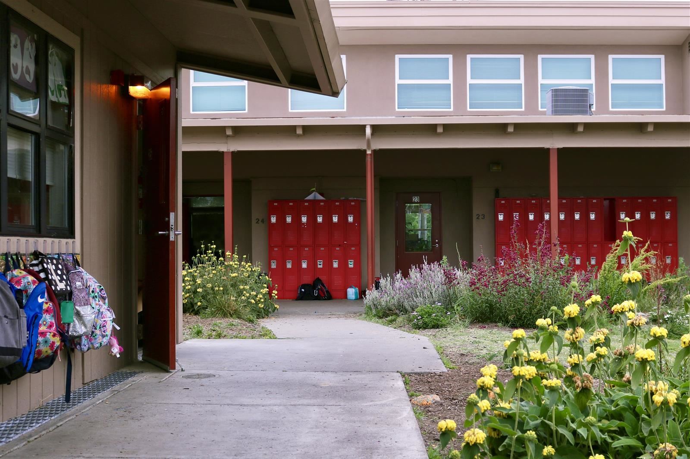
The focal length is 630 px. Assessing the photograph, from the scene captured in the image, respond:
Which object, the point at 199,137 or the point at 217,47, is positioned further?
the point at 199,137

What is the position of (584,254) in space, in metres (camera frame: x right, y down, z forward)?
(5.30, 0.55, 14.02)

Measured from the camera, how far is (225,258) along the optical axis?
1088 centimetres

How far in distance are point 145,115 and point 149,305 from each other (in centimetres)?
170

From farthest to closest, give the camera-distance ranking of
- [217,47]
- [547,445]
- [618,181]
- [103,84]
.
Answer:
1. [618,181]
2. [217,47]
3. [103,84]
4. [547,445]

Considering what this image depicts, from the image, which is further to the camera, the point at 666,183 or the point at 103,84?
the point at 666,183

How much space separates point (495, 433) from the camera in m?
2.53

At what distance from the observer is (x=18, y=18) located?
3855mm

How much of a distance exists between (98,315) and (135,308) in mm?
1348

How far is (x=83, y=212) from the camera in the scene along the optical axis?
4.73 m

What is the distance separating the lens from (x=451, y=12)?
13328 millimetres

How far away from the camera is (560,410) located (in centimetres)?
267

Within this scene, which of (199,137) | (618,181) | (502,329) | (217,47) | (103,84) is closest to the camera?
(103,84)

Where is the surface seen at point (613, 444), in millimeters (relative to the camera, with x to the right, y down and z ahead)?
(1059, 849, 2500)

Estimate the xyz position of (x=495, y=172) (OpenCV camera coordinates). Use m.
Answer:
(3.39, -1.28, 14.33)

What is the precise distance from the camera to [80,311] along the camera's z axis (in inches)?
162

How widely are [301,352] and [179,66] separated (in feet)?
10.7

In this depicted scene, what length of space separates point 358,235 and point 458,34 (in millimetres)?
4822

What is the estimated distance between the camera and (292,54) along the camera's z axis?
6020 mm

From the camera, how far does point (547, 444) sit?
265 cm

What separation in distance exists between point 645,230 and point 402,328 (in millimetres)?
7980

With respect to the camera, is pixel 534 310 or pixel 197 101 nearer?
pixel 534 310

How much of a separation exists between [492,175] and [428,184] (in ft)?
4.78
